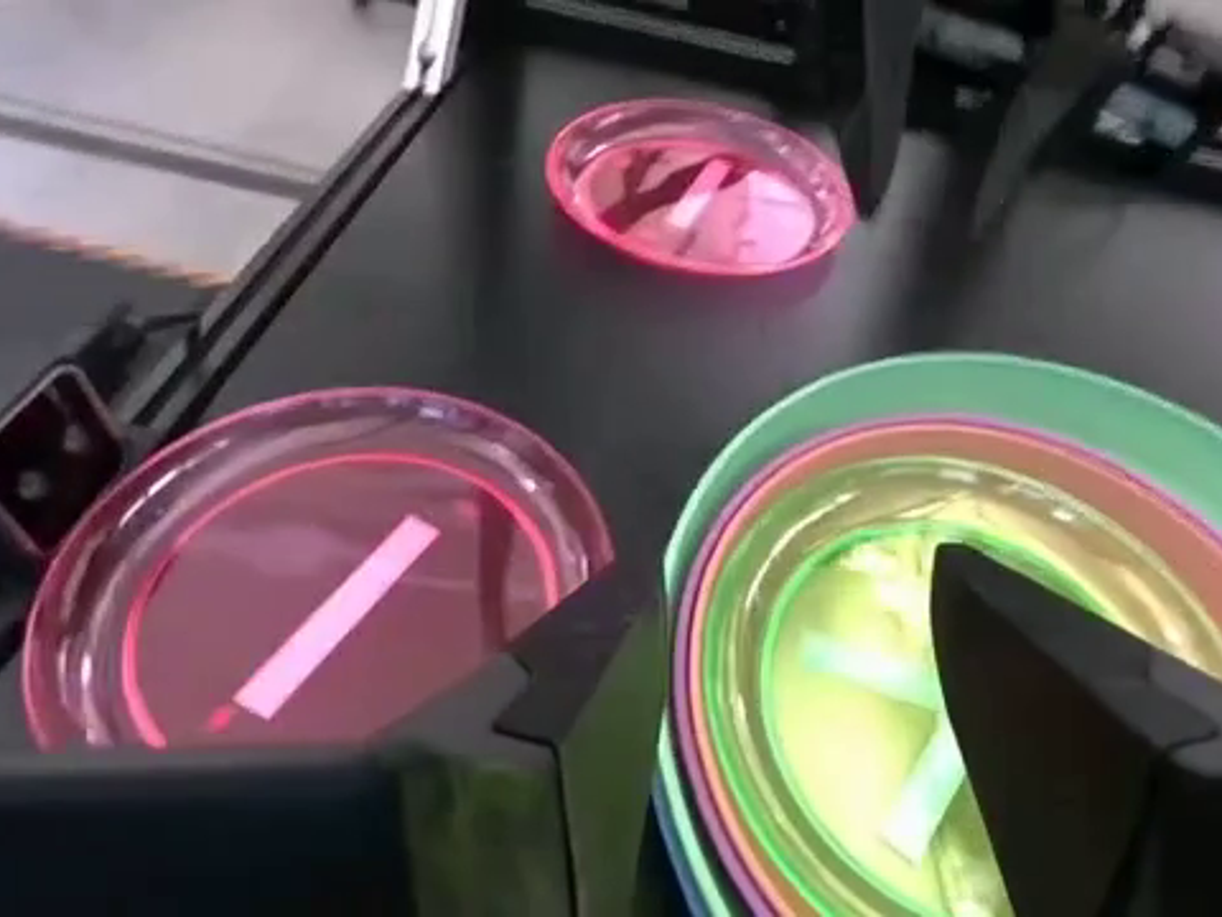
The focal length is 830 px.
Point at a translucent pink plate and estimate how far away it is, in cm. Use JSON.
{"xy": [686, 179], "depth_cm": 44.3}
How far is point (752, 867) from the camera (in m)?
0.189
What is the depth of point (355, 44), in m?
0.500
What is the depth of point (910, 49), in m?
0.244
